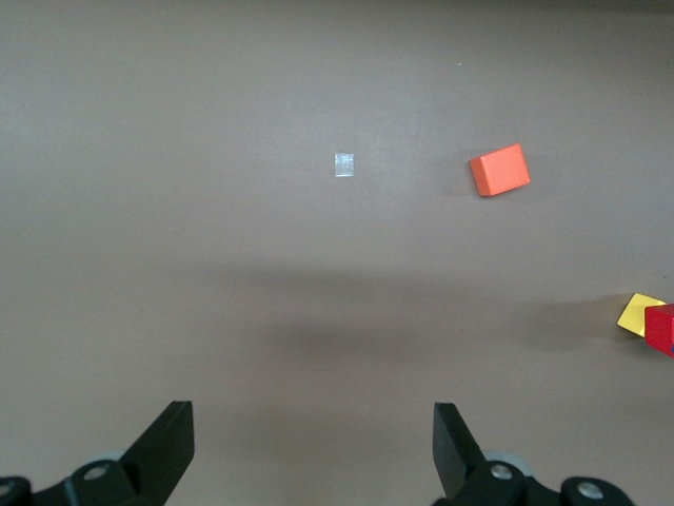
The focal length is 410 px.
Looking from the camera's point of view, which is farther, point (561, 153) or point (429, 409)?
point (429, 409)

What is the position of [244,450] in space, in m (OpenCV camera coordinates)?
(-0.143, 0.288, 0.606)

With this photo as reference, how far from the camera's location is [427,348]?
57.3 cm

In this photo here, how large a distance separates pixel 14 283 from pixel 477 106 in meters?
0.688

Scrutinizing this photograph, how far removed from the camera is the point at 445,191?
0.541 m

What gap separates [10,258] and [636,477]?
37.61 inches

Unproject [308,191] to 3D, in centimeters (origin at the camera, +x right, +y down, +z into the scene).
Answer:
(-4.3, -8.9, 54.7)

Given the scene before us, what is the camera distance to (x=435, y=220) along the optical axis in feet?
1.795

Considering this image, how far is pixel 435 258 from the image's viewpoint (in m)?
0.554

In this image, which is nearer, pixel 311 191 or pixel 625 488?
pixel 311 191

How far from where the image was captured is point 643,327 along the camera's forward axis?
51.4 cm

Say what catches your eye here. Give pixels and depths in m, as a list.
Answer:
- orange-red cube (497, 170): 0.484 m

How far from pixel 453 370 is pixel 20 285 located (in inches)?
24.83

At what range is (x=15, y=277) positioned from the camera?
580 mm

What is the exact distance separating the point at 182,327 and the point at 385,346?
11.44 inches

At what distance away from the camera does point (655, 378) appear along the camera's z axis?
22.36 inches

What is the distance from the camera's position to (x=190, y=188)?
1.812 feet
